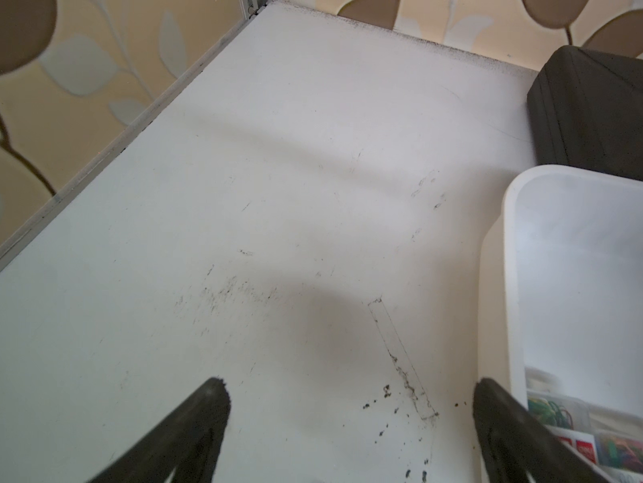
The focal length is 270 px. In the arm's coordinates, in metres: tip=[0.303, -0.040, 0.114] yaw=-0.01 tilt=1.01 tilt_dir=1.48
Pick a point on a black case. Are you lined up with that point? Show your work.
Black case: pixel (632, 118)
Where the gripper would land if it went straight down: (335, 401)
Gap right in the image ≈ 0.259 m
Gap up in the image ≈ 0.207 m
Image right, in the arm's axes = (cos(yaw), sin(yaw)) = (cos(-0.01), sin(-0.01)) = (1.000, -0.010)
Image up, in the arm's axes = (-sin(yaw), cos(yaw)) = (0.010, 1.000)
Move = gap right * image right + gap up * image up = 0.259 * (1.000, -0.010) + 0.207 * (0.010, 1.000) = (0.261, 0.204) m
New position = tip + move = (0.303, -0.040) + (0.261, 0.204) = (0.564, 0.164) m
Length of the move = sqrt(0.261^2 + 0.204^2) = 0.331 m
Lined up (within 0.02 m)? 0.331 >= 0.02, so no
